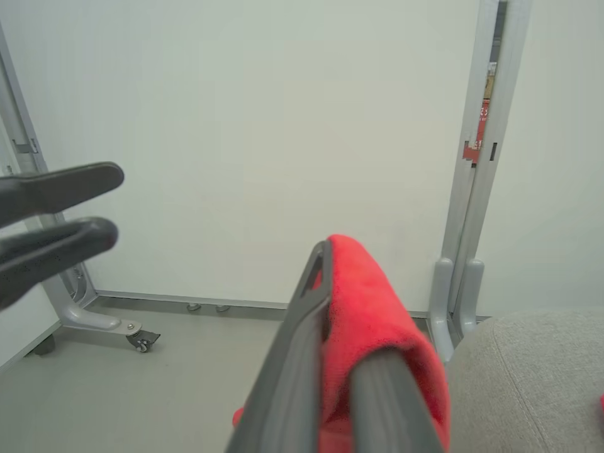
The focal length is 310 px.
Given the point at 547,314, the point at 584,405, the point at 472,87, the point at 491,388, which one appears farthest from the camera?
the point at 472,87

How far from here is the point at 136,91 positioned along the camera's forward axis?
0.66 meters

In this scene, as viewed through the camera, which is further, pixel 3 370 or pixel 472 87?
pixel 3 370

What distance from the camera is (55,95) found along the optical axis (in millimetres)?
691

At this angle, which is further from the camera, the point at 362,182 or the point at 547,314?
the point at 362,182

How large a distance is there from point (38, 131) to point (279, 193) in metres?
0.58

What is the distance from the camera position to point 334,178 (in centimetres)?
65.7

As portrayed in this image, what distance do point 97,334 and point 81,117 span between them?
561 millimetres

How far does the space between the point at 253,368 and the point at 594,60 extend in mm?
908

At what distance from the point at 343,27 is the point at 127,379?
0.87m

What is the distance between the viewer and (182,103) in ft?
2.13

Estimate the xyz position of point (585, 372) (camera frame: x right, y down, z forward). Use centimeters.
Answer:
(26.9, 14.0, 26.7)

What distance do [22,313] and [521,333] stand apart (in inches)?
37.25

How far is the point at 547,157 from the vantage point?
0.56 metres

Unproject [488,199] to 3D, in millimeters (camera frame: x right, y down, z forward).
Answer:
(387, -57, 615)

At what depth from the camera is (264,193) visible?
69.9 centimetres

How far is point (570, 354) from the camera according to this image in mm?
291

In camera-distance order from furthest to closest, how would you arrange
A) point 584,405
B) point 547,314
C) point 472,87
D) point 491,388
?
point 472,87 → point 547,314 → point 491,388 → point 584,405

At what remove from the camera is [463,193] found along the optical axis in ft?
2.05

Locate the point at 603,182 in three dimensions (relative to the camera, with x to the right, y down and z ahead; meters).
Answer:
(0.594, -0.087, 0.555)

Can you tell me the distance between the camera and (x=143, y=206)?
769 mm

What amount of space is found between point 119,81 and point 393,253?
2.282 ft

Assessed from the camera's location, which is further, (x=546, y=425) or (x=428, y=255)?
(x=428, y=255)
